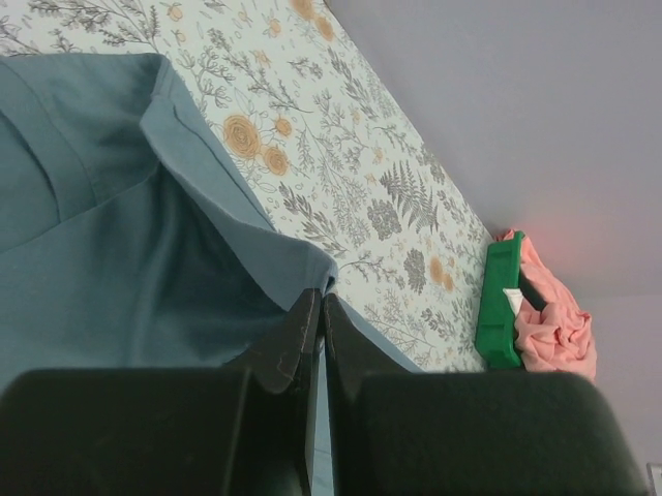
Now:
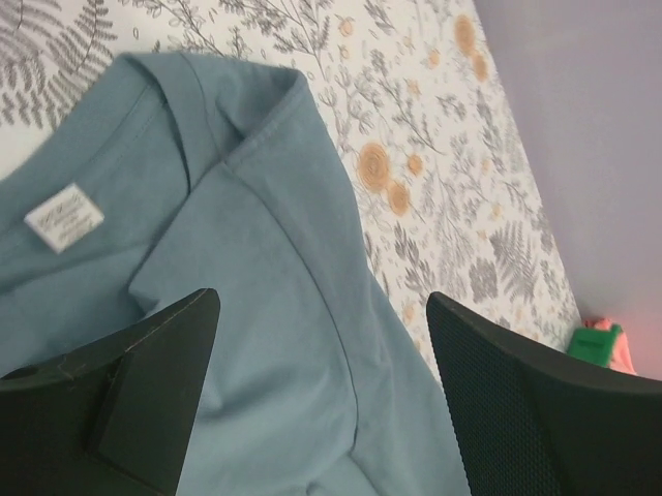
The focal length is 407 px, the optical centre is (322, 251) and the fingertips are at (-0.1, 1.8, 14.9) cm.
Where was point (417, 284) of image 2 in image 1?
[317, 234]
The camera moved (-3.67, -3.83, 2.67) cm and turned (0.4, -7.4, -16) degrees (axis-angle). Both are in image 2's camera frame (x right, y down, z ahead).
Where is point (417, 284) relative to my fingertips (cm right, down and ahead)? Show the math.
In image 1: (317, 234)
Lens distortion: small
Corrected for the turn = (317, 234) rotated by (-0.4, 7.4, 16) degrees = (374, 243)
Parallax in x = 374 - 417 = -43 px
Pixels from centre = 374 - 322 = 52 px
Depth = (focal length · move right - pixels from centre · move ahead) / parallax = (407 · (-3.67) - 52 · 2.67) / (-43) = (-1493.69 - 138.84) / (-43) = -1632.53 / (-43) = 38.0 cm
Right of the camera = (x - centre x) · depth / focal length = (417 - 322) · 38.0 / 407 = 8.9 cm
Down from the camera = (y - centre y) · depth / focal length = (284 - 251) · 38.0 / 407 = 3.1 cm
Offset = (right, down, depth) - fingertips = (8.9, 3.1, 38.0) - (-0.1, 1.8, 14.9) = (9.0, 1.3, 23.1) cm
Is that point where the fingertips would close? no
